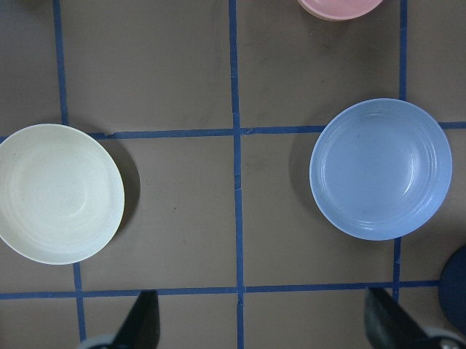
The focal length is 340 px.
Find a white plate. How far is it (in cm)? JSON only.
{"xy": [59, 192], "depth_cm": 49.6}
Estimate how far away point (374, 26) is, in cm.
47.5
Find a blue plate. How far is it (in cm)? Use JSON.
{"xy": [379, 168], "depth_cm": 49.3}
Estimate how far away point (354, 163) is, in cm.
49.2
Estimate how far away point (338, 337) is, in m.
0.527
